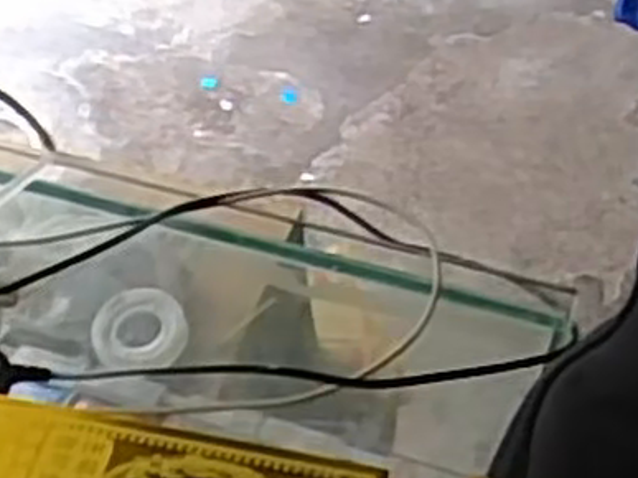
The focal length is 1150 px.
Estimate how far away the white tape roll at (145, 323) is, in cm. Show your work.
Edges: (89, 330), (189, 330)
Physical size: about 5.4 cm
Size in pixels = 189 - 89 = 100 px
Depth = focal length * physical size / size in pixels = 1150 * 5.4 / 100 = 62.1 cm
